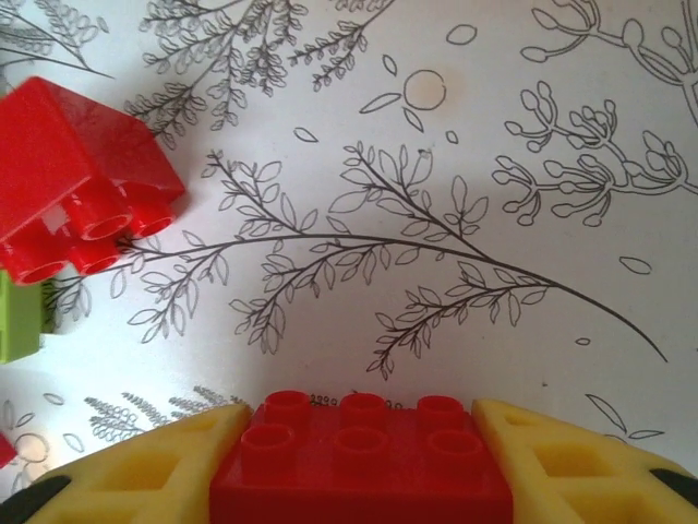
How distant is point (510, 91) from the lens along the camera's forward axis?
9.0 centimetres

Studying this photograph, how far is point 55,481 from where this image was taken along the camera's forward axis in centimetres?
6.2

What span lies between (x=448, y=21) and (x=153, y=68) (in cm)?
6.8

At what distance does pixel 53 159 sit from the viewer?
6.9cm

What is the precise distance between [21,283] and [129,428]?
0.154ft

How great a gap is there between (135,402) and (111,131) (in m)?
0.064

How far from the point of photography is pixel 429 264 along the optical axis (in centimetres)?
9.5

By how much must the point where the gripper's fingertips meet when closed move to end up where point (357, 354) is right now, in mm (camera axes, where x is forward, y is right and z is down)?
(5, 0, -14)

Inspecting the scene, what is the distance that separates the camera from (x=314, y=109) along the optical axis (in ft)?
0.311

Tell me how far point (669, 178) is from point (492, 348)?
5.1 centimetres

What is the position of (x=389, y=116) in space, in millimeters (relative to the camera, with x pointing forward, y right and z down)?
(93, 8, -32)

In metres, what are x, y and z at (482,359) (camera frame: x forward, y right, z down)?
(0.095, 0.029, 0.022)

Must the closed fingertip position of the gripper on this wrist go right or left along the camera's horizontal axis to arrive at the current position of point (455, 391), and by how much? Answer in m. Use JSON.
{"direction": "right", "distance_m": 0.022}

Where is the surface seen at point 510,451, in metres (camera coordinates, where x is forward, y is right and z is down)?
(0.070, 0.026, 0.031)

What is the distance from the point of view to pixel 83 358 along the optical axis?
0.344 feet

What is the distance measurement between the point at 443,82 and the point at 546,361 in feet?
0.214

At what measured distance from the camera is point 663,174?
0.291 ft

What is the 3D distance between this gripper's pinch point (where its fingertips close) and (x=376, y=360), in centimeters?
1.4

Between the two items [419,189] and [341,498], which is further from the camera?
[419,189]

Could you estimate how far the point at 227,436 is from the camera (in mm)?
78

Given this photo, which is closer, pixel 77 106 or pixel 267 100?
pixel 77 106

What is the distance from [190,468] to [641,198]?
3.95 inches

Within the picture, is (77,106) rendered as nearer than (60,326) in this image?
Yes

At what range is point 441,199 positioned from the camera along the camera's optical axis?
94 mm
